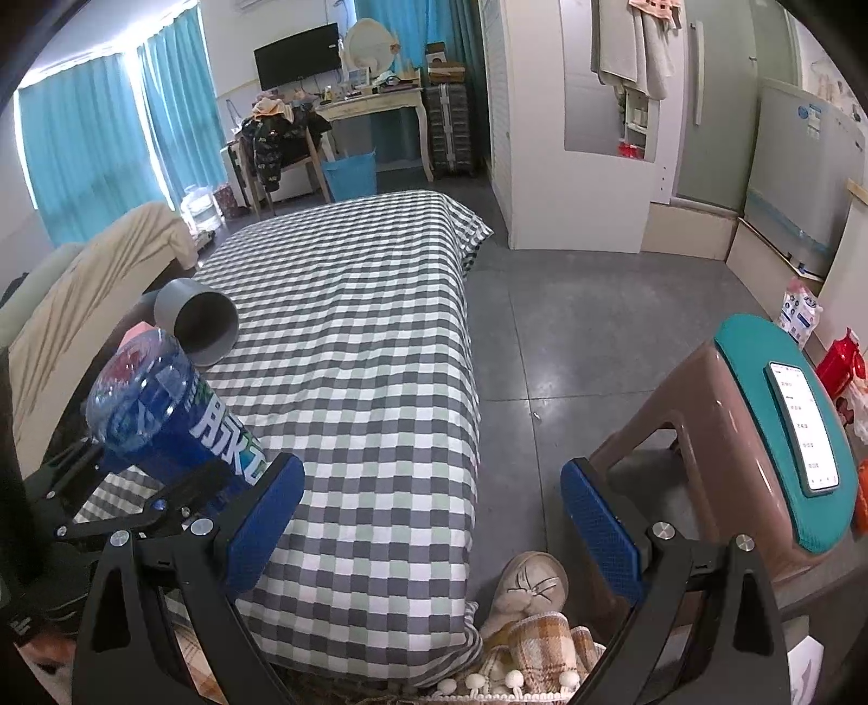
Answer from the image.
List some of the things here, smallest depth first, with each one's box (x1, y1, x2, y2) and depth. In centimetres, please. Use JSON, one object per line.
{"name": "gray cylindrical cup", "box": [154, 278, 239, 368], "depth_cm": 28.6}
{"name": "beige shoe", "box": [480, 552, 568, 640], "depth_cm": 40.7}
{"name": "black suitcase", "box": [424, 83, 474, 174], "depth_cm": 168.9}
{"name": "blue trash bin", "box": [322, 152, 377, 201], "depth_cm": 175.3}

